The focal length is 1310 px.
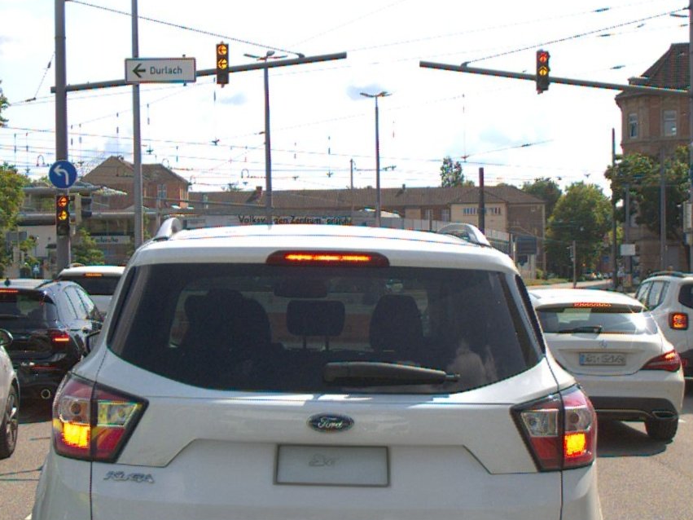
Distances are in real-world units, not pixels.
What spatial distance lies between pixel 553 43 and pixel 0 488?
70.3 ft

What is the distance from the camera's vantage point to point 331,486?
11.8 ft

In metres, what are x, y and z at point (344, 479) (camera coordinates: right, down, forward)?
(-0.01, 0.59, 3.69)

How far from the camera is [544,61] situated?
2840 centimetres

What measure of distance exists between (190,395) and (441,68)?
83.6 ft

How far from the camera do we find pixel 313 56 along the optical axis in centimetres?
3124

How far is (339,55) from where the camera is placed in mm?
28207

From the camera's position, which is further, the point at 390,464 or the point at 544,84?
the point at 544,84

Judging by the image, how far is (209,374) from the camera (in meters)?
3.64

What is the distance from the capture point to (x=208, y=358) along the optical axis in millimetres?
3665

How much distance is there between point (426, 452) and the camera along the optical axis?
11.8 feet

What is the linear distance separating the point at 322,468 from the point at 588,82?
86.0 feet

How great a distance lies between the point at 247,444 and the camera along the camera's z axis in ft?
11.7

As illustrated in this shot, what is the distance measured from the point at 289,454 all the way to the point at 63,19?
25.1m

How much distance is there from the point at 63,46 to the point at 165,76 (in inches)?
88.8

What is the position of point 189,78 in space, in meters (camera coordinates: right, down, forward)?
(-3.33, -3.65, 27.72)

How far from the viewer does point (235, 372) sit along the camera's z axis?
3.55 metres

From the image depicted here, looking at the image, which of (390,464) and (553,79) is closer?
(390,464)

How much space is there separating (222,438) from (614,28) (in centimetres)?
2654

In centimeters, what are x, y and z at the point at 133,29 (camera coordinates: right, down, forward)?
(-568, -584, 3484)
